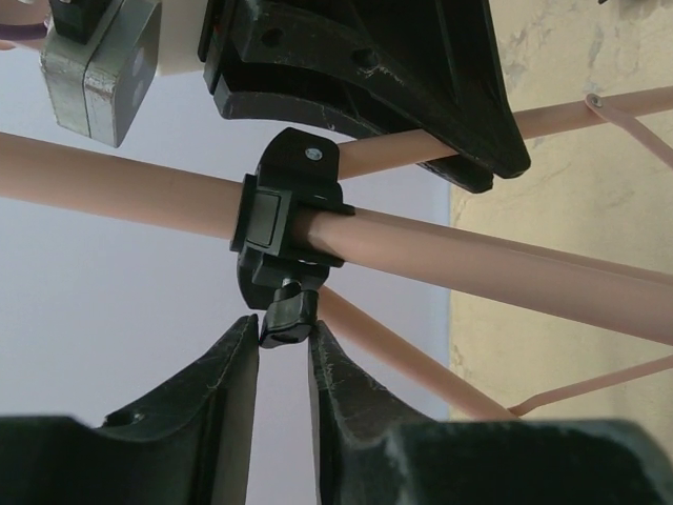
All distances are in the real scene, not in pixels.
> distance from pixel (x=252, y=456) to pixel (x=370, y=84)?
about 47.7 cm
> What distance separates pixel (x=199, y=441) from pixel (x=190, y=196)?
about 8.2 cm
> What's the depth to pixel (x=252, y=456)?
about 51.8 cm
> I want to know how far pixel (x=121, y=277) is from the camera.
about 52.2 cm
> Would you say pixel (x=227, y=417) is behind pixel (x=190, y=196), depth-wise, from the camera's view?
no
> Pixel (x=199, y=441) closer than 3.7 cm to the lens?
no
